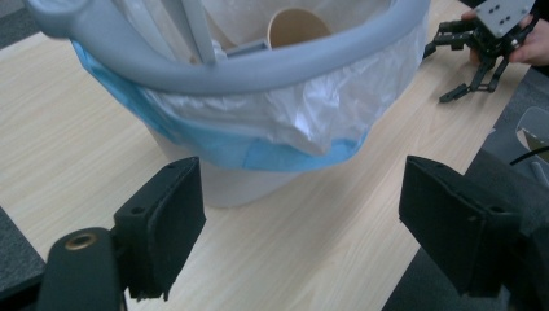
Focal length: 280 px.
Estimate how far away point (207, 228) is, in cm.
32.9
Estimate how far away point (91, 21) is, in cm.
11.5
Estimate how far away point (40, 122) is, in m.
0.361
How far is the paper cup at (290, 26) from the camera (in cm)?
27.5
